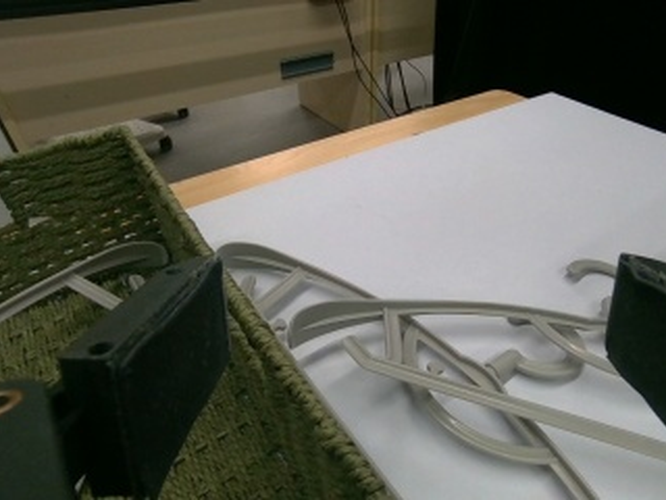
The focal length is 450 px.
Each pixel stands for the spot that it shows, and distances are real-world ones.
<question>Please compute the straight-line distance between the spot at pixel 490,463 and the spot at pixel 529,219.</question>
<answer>About 25.7 cm</answer>
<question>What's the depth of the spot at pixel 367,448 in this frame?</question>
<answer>About 25.5 cm</answer>
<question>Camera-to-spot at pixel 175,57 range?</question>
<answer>About 134.0 cm</answer>
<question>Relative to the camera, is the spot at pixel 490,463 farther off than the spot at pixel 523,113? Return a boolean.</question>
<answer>False</answer>
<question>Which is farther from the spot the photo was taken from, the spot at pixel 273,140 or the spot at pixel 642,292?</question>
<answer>The spot at pixel 273,140</answer>
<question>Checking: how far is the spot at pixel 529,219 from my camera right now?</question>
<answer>About 42.6 cm</answer>
